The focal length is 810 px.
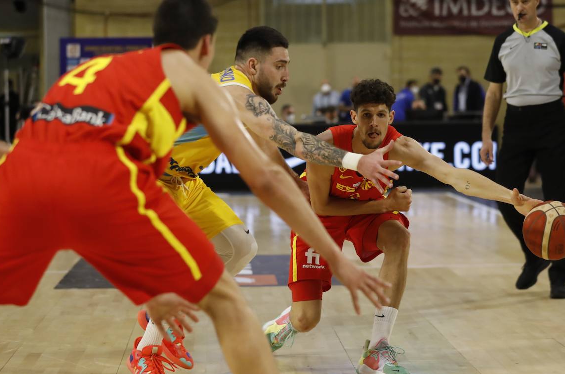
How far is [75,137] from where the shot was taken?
7.10 feet

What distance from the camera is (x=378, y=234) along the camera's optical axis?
160 inches

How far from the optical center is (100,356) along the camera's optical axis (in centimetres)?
415

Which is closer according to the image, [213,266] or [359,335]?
[213,266]

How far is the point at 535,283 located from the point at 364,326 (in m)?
1.81

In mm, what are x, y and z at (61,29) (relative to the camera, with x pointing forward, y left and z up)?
(19563, 5274, 3768)

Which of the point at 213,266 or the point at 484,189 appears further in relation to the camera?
the point at 484,189

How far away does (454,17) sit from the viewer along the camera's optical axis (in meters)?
19.3

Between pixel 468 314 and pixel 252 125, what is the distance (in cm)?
226

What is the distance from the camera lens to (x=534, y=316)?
4.99m

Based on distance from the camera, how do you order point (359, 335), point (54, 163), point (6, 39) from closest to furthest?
point (54, 163), point (359, 335), point (6, 39)

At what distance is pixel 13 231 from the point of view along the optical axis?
2161 mm

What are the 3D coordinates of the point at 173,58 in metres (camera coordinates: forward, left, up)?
(2.24, 0.30, 0.35)

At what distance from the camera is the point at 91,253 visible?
2220 mm

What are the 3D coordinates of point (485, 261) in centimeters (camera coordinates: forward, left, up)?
(702, -176, -64)

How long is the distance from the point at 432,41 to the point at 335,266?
709 inches

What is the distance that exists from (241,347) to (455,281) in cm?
419

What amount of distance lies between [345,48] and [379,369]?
16479 mm

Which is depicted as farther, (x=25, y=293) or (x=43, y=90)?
(x=43, y=90)

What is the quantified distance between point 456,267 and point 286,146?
11.9ft

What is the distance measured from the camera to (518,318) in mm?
4957

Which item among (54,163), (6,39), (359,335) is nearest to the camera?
(54,163)

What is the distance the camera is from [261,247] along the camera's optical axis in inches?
310
